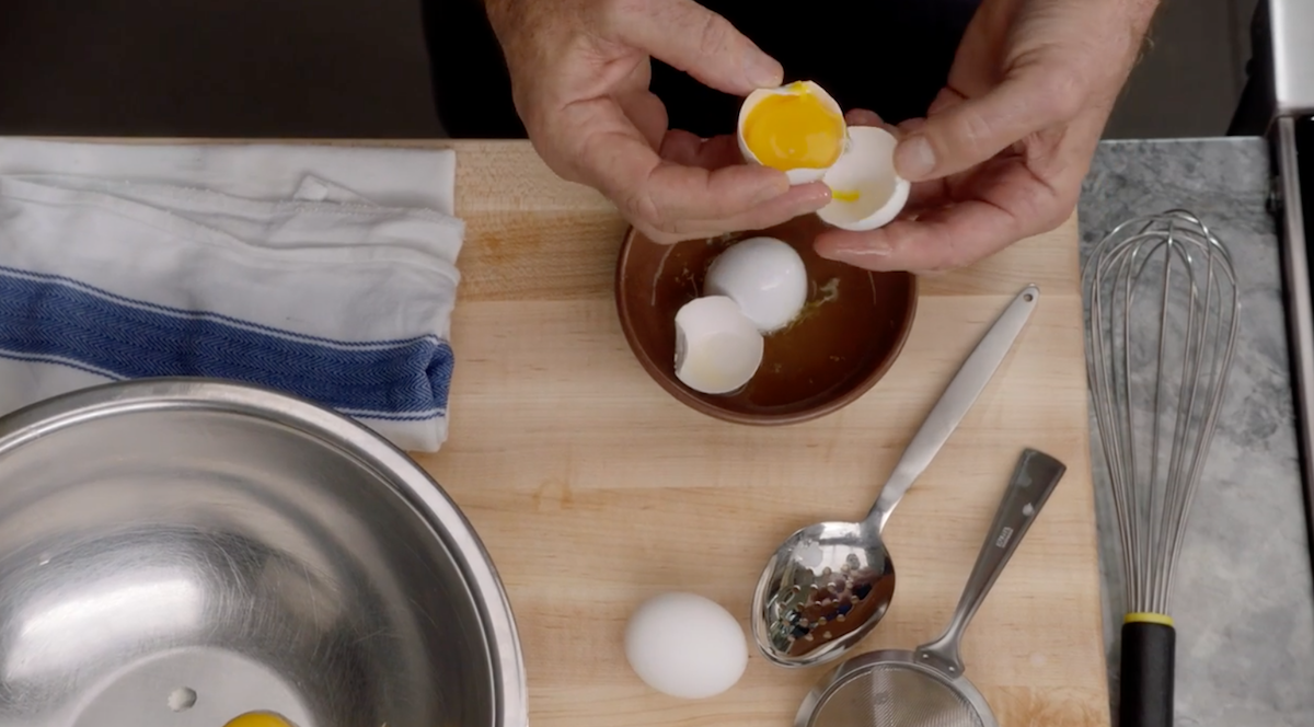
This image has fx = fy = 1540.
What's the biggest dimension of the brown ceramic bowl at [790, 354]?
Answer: 12.4 cm
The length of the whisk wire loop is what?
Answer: 21.2 cm
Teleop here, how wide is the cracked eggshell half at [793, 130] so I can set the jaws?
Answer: 4.3 cm
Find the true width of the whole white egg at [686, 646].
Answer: 4.1 cm
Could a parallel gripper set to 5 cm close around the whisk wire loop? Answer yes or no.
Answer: No
